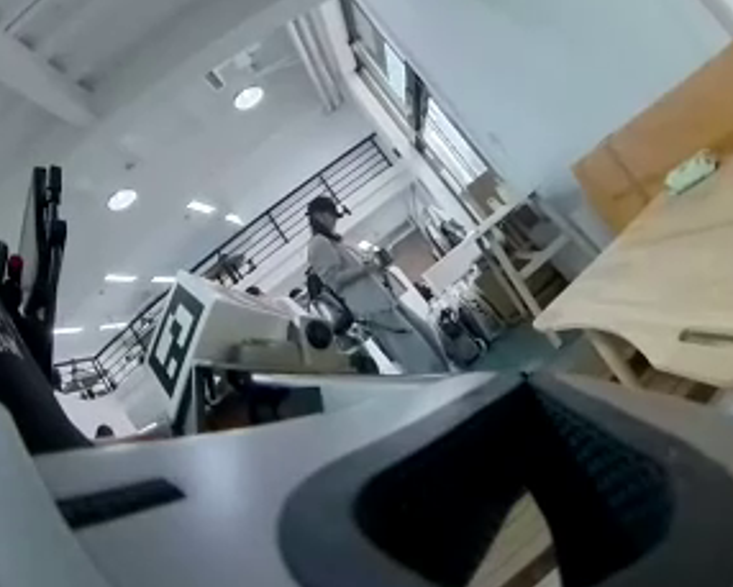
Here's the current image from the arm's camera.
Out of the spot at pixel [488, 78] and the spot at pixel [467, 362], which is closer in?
the spot at pixel [488, 78]
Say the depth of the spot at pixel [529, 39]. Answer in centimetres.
approx. 133 cm
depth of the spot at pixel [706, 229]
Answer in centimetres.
approx. 57 cm
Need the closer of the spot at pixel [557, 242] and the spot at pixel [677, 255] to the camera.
the spot at pixel [677, 255]
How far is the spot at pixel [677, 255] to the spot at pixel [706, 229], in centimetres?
approx. 8 cm
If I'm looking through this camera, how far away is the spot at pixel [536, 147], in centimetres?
approx. 196 cm
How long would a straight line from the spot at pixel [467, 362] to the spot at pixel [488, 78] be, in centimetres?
approx. 196 cm
